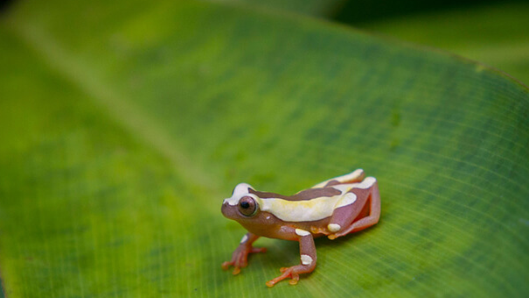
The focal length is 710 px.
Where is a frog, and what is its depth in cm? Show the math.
Position in the image: (302, 217)
Endpoints: (223, 263), (380, 198)
Size in pixels = sqrt((380 - 223)^2 + (263 - 198)^2) = 170 px
Actual size ≈ 3.0 cm
Depth = focal length * actual size / size in pixels = 710 * 3.0 / 170 = 12.5 cm
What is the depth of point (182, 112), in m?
0.150
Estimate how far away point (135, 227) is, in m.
0.130
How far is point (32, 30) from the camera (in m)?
0.172
